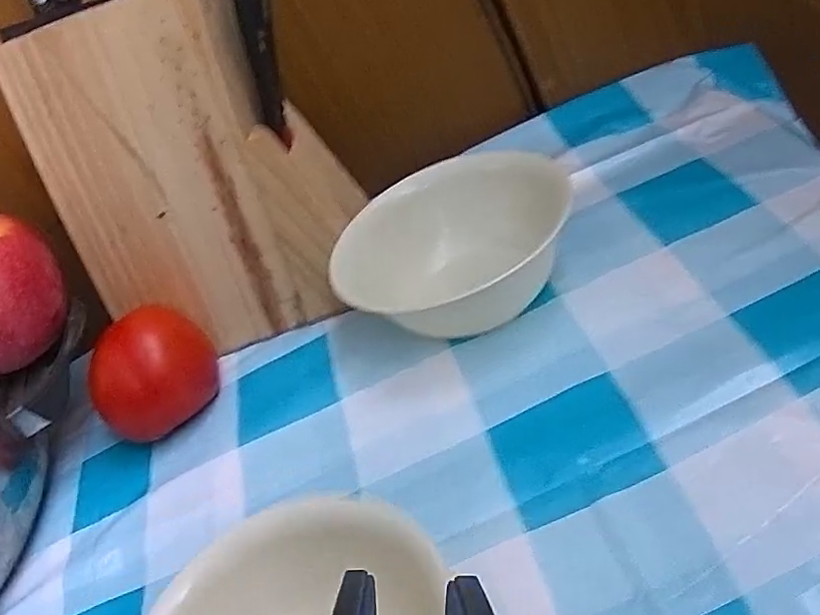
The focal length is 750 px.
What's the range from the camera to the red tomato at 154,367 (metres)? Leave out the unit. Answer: 0.360
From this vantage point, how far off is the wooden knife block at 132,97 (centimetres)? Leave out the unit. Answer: 30.5
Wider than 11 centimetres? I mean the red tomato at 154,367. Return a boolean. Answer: false
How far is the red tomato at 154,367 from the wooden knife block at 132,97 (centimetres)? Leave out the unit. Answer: 13.4
